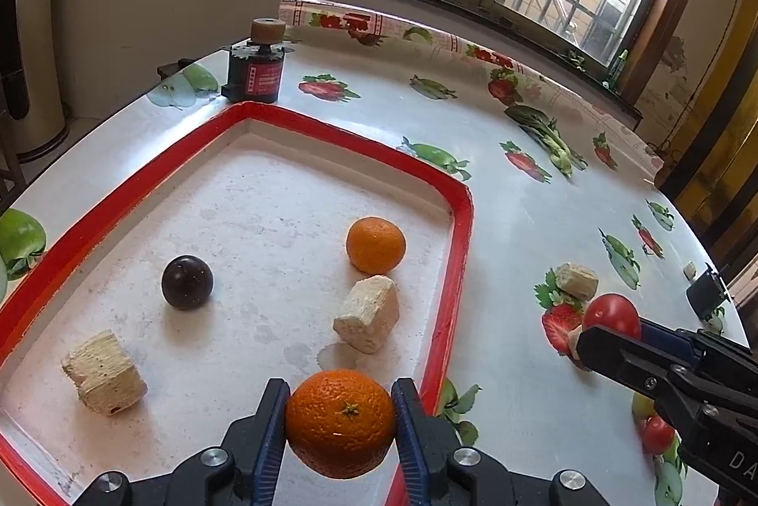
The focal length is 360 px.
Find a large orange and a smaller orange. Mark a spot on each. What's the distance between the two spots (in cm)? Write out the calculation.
Large orange: pixel (339, 414), depth ≈ 10.0 cm
Smaller orange: pixel (374, 240), depth ≈ 20.1 cm
Offset in the image plane ≈ 6.9 cm
Depth offset = 20.1 - 10.0 = 10.1 cm
Total distance = √(offset in the image plane² + depth offset²) = √(6.9² + 10.1²) = 12.2 cm
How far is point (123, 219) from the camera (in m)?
0.192
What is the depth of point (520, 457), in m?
0.171
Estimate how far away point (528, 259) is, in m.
0.276
